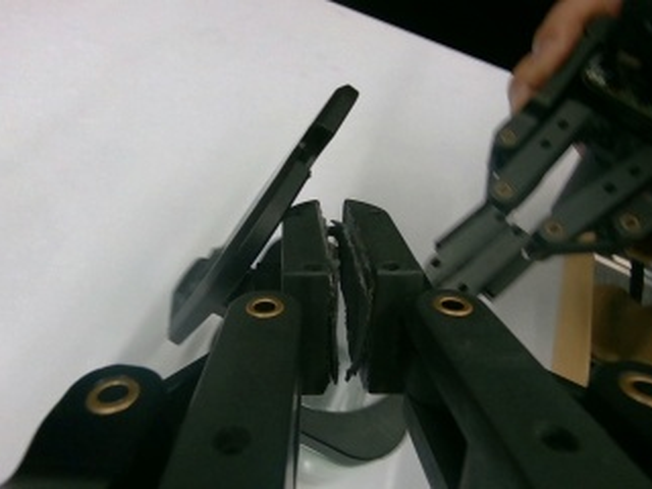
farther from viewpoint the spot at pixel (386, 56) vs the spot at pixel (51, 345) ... the spot at pixel (386, 56)
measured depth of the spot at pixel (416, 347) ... 7.7 cm
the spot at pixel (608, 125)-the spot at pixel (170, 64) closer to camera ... the spot at pixel (608, 125)
